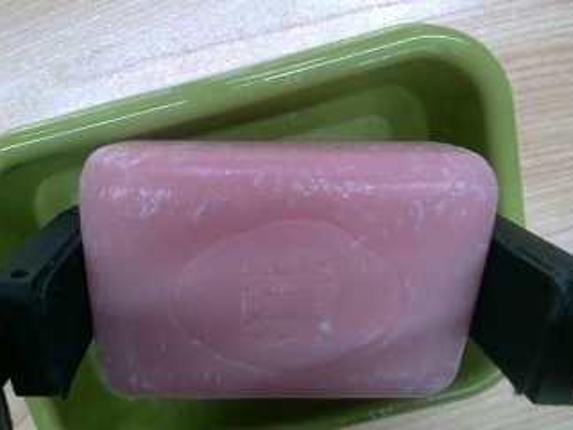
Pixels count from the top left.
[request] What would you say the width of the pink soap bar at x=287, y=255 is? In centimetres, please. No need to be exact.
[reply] 5
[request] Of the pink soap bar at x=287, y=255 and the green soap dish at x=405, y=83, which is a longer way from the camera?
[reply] green soap dish
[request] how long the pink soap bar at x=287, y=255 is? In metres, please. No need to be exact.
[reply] 0.07
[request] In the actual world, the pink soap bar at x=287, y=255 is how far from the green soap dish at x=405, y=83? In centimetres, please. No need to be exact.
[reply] 6
